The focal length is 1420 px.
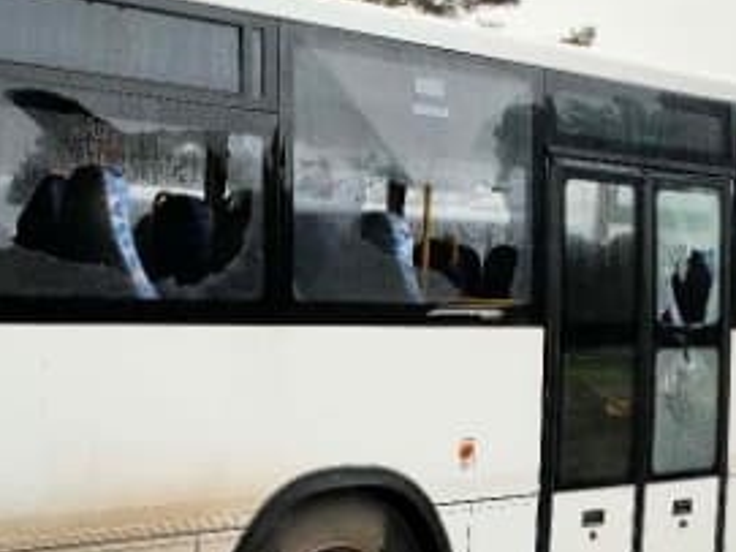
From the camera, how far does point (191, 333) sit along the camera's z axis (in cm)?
516

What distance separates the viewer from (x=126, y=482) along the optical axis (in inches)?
195

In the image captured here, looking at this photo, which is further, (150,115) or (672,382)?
(672,382)

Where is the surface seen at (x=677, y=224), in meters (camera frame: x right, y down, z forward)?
(1.53, -0.25, 7.18)

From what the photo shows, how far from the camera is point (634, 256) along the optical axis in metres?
6.94

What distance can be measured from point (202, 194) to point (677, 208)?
290 centimetres

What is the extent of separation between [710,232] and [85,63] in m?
3.72

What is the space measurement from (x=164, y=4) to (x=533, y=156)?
6.76ft

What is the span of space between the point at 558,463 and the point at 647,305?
99 cm

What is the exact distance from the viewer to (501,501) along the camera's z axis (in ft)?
20.5

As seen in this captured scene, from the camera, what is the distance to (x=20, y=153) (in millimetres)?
4705

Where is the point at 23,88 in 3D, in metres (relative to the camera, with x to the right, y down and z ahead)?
(-1.16, -0.63, 4.71)

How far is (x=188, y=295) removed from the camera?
204 inches

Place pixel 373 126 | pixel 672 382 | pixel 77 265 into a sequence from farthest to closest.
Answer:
pixel 672 382
pixel 373 126
pixel 77 265

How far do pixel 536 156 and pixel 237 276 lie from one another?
1.81 m

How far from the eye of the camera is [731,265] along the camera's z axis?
294 inches

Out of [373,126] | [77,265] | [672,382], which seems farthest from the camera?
[672,382]

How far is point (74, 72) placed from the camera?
4862 millimetres

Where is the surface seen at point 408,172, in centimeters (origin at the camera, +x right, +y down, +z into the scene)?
(17, -43, 600)

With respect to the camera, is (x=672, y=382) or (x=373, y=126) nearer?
(x=373, y=126)

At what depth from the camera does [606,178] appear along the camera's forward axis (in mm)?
6851

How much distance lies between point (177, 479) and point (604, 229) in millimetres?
2644
